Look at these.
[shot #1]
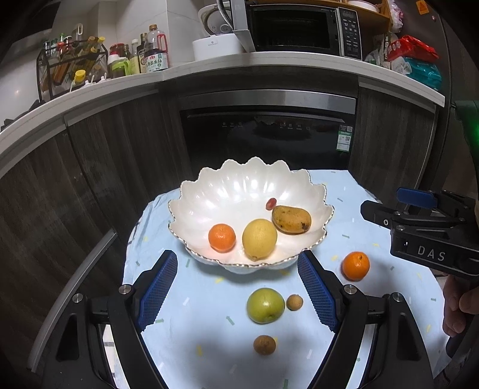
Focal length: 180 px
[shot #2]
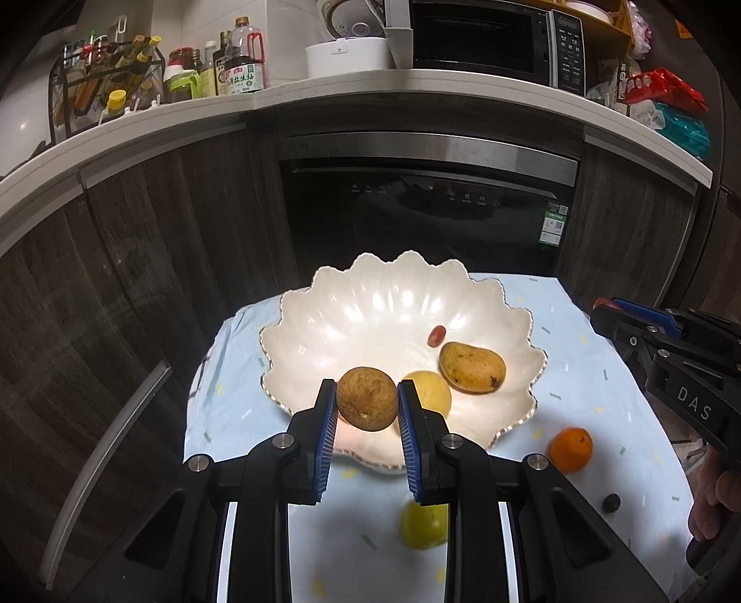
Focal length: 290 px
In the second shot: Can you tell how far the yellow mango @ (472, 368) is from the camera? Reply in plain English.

Maybe 26.6 cm.

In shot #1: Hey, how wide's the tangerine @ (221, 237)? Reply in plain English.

Something like 4.4 cm.

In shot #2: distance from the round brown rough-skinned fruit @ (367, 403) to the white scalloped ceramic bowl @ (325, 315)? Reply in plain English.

Best guess: 24.4 cm.

